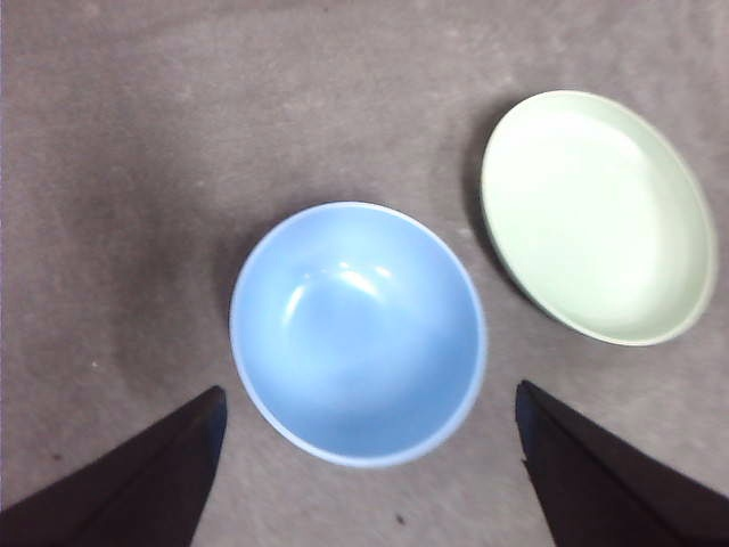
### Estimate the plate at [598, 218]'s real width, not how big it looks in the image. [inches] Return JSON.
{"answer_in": 8.0}

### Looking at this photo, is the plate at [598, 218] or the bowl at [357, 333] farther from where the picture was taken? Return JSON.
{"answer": "plate"}

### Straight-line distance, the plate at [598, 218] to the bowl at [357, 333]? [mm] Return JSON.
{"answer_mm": 223}

